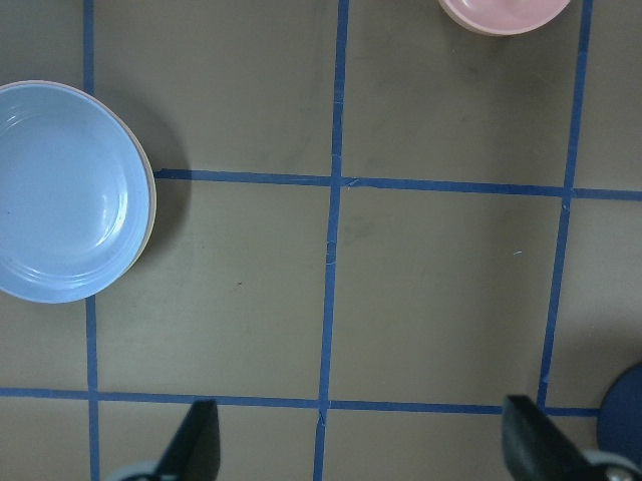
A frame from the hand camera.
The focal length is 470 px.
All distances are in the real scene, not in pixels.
Estimate the distance that separates the spot at (486, 394) and the spot at (102, 118). Roughly is fine. 19 inches.
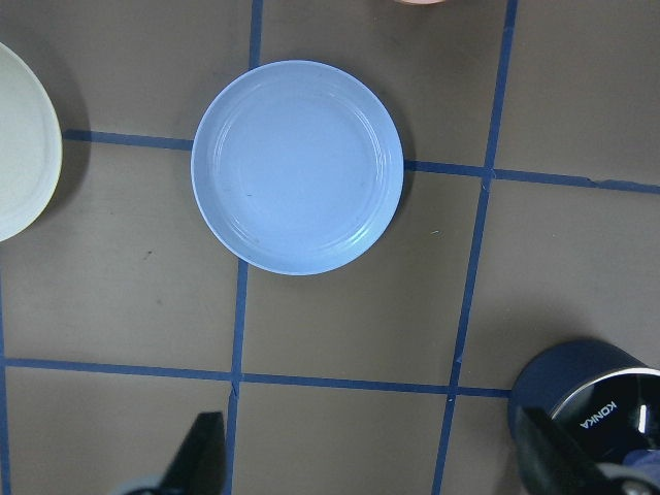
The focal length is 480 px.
Estimate the distance that separates the spot at (271, 446) and the spot at (54, 427). Roughly is fine. 9 inches.
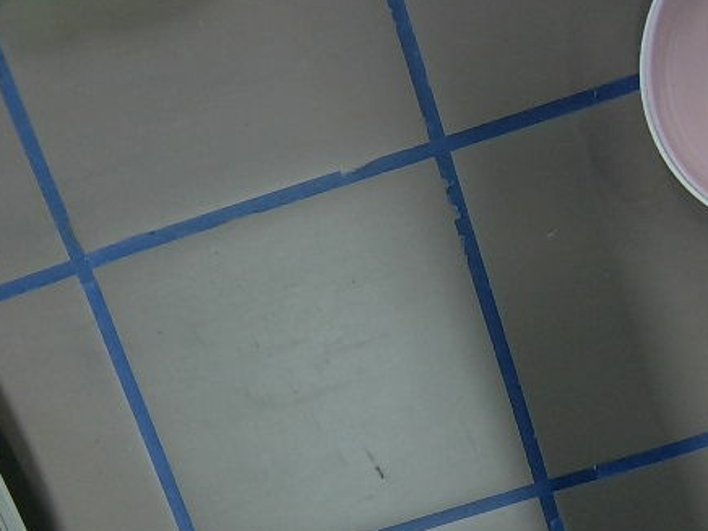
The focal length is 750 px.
Estimate the distance that separates the spot at (297, 156) and the spot at (21, 406). Roughly is fine. 10 inches.
